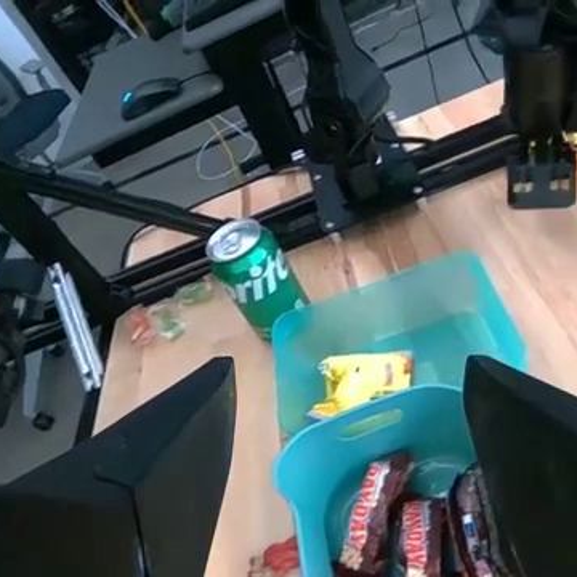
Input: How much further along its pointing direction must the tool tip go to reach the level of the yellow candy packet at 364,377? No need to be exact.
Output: Around 0.28 m forward.
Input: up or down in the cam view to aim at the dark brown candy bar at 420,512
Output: Down, as the camera sees it.
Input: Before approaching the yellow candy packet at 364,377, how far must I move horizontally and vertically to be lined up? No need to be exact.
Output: 0.04 m to the right and 0.17 m down.
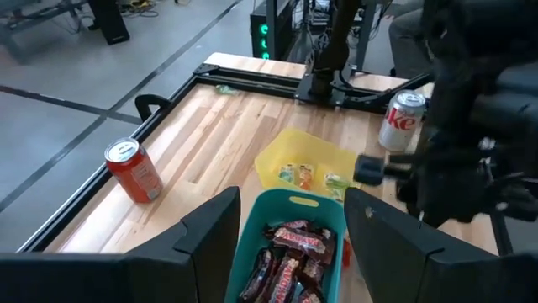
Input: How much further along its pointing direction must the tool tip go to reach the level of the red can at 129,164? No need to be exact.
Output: Around 0.32 m forward.
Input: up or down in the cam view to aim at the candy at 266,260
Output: Down, as the camera sees it.
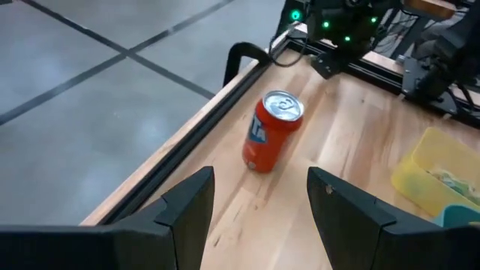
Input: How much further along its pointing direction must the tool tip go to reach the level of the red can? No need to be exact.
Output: Around 0.19 m forward.
